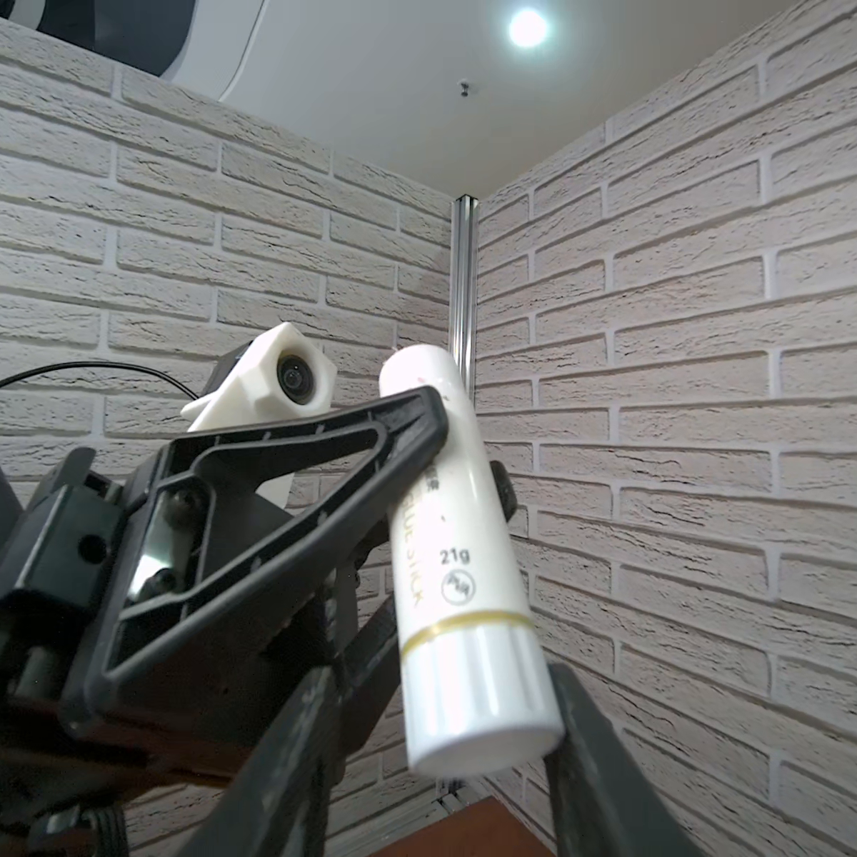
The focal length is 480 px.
To line up on the glue stick @ x=463, y=578, the camera view shows the gripper should go up.
The glue stick @ x=463, y=578 appears at a camera distance of 3.3 in.
